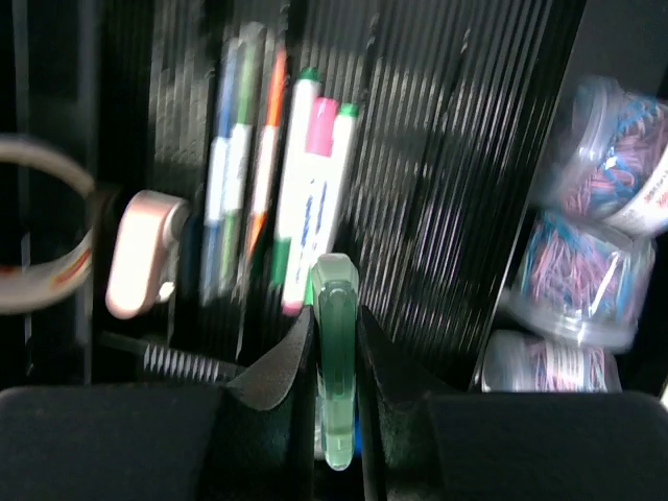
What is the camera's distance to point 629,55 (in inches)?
7.88

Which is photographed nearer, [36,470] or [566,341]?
[36,470]

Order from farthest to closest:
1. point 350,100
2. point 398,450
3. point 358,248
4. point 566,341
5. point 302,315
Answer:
point 358,248
point 350,100
point 566,341
point 302,315
point 398,450

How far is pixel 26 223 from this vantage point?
270mm

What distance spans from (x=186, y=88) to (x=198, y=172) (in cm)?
4.7

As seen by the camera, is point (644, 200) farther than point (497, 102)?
No

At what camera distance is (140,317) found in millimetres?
246

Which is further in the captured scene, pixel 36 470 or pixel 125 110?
pixel 125 110

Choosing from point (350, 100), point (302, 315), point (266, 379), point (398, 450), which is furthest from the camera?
point (350, 100)

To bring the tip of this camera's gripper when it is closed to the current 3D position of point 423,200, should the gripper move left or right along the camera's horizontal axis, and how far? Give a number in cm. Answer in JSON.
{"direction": "right", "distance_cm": 4.6}

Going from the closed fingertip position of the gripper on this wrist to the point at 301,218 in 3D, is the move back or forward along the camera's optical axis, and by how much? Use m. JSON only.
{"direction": "forward", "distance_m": 0.084}

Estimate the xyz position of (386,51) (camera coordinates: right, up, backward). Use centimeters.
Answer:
(2.3, 10.6, -21.1)

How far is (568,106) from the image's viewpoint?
17.7 cm

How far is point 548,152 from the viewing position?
7.35 inches

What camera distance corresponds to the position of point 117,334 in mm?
235

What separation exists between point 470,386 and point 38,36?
1.051 ft

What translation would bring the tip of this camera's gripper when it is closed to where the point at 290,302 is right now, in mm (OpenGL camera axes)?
(-29, -9, -96)

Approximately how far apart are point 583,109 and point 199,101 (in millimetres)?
193

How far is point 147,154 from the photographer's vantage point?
0.243 meters

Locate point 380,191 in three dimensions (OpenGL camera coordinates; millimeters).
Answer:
(21, 36, -229)

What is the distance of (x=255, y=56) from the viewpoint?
0.218m

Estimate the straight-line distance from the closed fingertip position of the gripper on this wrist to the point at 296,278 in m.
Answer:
0.096

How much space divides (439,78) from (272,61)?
0.088 metres

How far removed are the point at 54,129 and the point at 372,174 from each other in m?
0.199

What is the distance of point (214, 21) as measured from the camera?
216 millimetres

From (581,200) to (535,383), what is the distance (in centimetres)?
9.0

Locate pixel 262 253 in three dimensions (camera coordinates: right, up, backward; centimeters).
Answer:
(-4.8, 0.2, -24.6)
